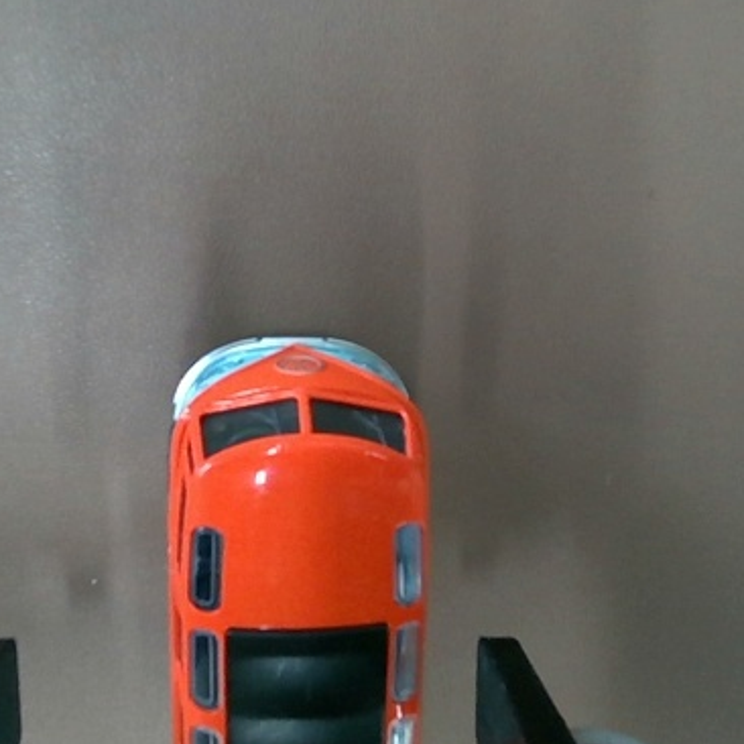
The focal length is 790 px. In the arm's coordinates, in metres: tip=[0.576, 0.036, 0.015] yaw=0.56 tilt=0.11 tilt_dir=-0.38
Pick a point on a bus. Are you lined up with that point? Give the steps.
Bus: pixel (297, 592)
Spot straight below the gripper: (249, 654)
Offset right in the image ≈ 0.008 m
Offset up in the image ≈ 0.030 m
Image right, in the arm's axes = (cos(yaw), sin(yaw)) = (cos(0.56), sin(0.56)) = (0.847, 0.531)
Image up, in the arm's axes = (-sin(yaw), cos(yaw)) = (-0.531, 0.847)
Move = offset right × image right + offset up × image up = 0.008 × (0.847, 0.531) + 0.030 × (-0.531, 0.847) = (-0.009, 0.030) m
New position = tip + move = (0.576, 0.036) + (-0.009, 0.030) = (0.567, 0.066) m
Length of the move = √((-0.009)² + 0.030²) = 0.031 m
Lined up (within 0.02 m)? 0.031 ≥ 0.02, so no
